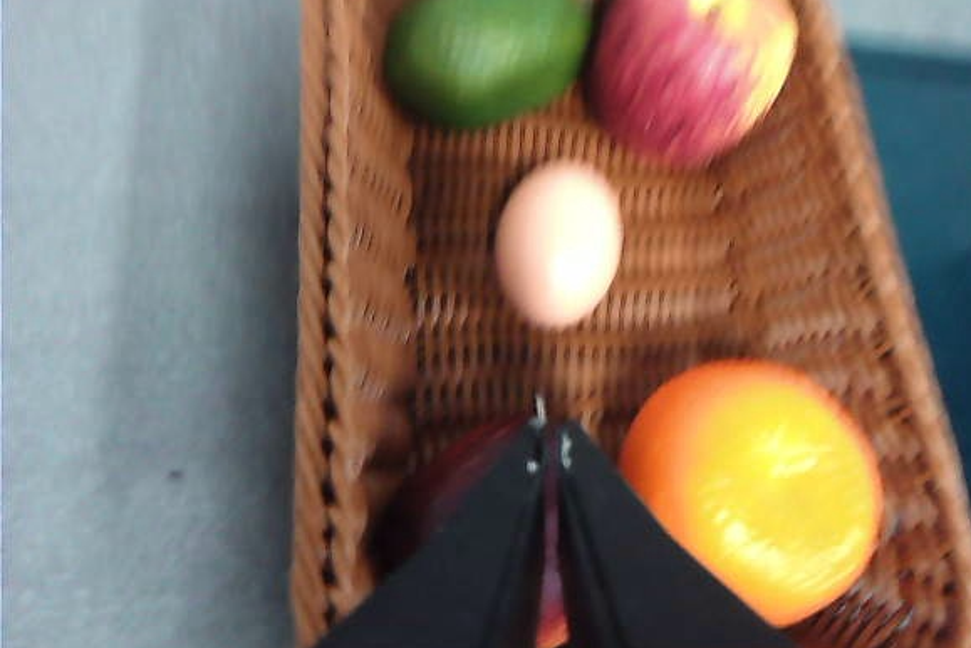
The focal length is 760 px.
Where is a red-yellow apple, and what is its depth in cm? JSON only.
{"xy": [691, 49], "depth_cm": 25.4}
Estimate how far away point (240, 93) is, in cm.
28.8
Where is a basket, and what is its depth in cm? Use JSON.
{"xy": [353, 281], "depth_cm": 21.3}
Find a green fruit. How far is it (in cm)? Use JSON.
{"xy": [487, 41], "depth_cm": 25.1}
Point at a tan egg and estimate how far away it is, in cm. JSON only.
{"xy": [557, 242], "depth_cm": 24.8}
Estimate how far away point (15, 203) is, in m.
0.253
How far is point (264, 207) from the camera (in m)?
0.275
